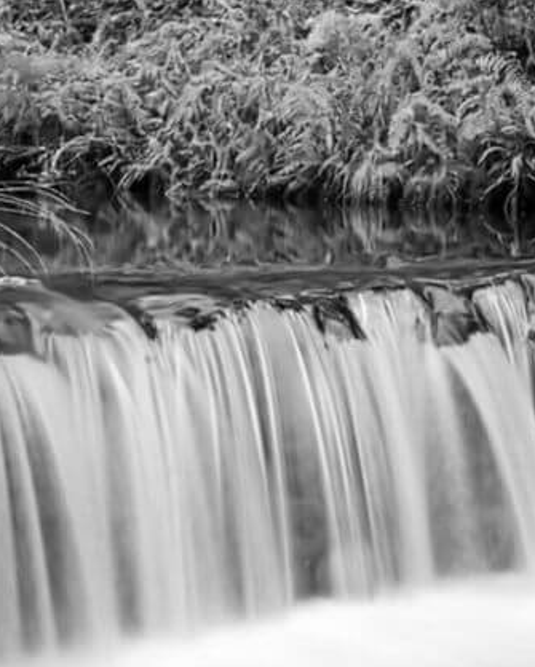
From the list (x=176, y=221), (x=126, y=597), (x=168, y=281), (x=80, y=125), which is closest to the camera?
(x=126, y=597)

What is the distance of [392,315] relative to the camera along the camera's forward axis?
18.5 feet

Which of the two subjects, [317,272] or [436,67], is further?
[436,67]

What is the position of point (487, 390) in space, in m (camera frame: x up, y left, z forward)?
(-0.24, -0.95, 5.61)

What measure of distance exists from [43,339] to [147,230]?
4.55m

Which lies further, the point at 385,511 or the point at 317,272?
the point at 317,272

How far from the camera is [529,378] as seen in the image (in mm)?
5692

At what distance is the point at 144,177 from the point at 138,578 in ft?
24.1

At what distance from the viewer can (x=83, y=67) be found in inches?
482

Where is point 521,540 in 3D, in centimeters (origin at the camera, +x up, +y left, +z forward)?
(-87, -107, 547)

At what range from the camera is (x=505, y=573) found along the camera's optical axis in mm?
5402

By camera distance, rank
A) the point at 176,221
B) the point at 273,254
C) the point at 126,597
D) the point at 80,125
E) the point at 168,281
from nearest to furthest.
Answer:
the point at 126,597, the point at 168,281, the point at 273,254, the point at 176,221, the point at 80,125

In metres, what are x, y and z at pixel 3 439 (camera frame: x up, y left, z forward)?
(-0.38, 0.92, 4.72)

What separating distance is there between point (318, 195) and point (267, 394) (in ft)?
19.4

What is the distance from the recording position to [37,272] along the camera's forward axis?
7235 millimetres

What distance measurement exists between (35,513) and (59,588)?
280 millimetres

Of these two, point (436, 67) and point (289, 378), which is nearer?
point (289, 378)

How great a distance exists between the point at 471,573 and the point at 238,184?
21.0ft

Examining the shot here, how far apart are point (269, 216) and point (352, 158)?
1.01 m

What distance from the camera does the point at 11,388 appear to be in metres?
4.81

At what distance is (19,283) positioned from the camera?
624 cm

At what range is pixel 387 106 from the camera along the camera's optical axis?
1058cm

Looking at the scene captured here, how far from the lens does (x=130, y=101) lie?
11.8m
